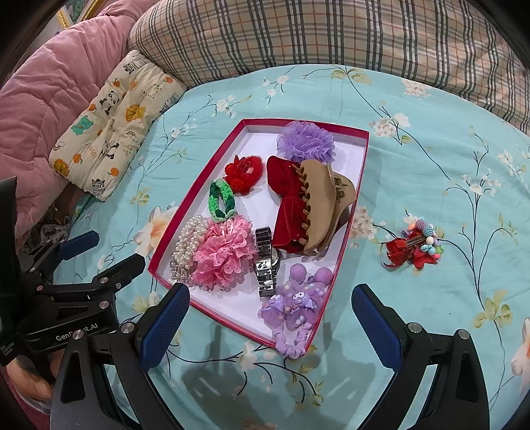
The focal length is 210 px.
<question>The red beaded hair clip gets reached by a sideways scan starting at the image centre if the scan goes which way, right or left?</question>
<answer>right</answer>
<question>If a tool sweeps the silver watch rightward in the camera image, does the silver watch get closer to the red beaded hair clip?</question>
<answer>yes</answer>
